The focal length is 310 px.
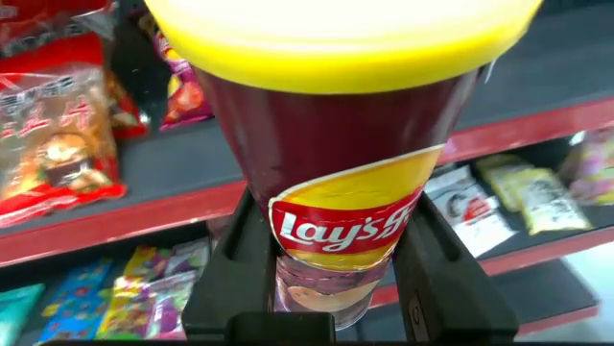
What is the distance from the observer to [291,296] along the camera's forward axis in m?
0.112

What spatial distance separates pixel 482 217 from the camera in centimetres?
74.6

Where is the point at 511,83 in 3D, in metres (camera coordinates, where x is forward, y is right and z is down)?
(0.459, 0.301, -0.139)

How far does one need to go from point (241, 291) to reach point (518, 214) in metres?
0.884

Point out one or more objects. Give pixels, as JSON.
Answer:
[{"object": "yellow lid", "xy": [342, 43]}]

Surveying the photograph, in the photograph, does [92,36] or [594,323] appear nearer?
[92,36]

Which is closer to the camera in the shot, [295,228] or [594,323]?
[295,228]

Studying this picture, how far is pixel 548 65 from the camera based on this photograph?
0.486 metres

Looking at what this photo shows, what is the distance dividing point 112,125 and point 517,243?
85.8 cm

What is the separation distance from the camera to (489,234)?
0.731 metres

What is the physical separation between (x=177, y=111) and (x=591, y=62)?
0.639m

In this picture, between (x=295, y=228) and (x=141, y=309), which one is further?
(x=141, y=309)

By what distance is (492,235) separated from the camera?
0.729 metres

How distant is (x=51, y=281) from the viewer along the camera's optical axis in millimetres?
793

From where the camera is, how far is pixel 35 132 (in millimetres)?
397

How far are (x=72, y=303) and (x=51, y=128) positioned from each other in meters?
0.529

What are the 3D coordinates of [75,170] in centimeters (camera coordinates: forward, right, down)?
(38.1, -28.5, -0.8)

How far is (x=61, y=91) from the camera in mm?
420
